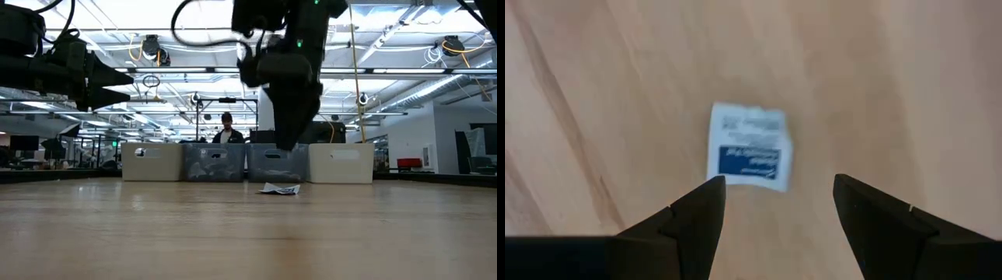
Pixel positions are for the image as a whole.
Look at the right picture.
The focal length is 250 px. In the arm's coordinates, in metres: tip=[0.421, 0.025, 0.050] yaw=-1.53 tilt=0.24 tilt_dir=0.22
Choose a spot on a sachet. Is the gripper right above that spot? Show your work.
Sachet: pixel (748, 148)
Where the gripper would land: (774, 163)
Gap right in the picture ~ -0.016 m
Gap up in the picture ~ 0.010 m
Picture right, in the arm's axes = (cos(yaw), sin(yaw)) = (cos(-1.53), sin(-1.53)) = (0.041, -0.999)
Picture up, in the arm's axes = (-sin(yaw), cos(yaw)) = (0.999, 0.041)
Move = gap right * picture right + gap up * picture up = -0.016 * (0.041, -0.999) + 0.010 * (0.999, 0.041) = (0.009, 0.016) m
New position = tip + move = (0.421, 0.025) + (0.009, 0.016) = (0.430, 0.041) m
Distance to move = sqrt(0.009**2 + 0.016**2) = 0.018 m
Lined up (within 0.02 m)? 0.018 < 0.02, so yes
